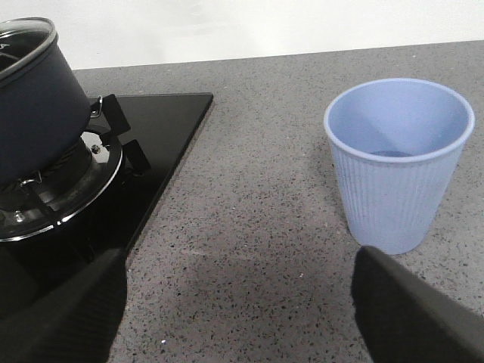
Left/right direction to push the pale blue ribbed cup to the pot @ (44, 103): left.
The vertical direction in the image that takes the gripper toward the pot @ (44, 103) is up.
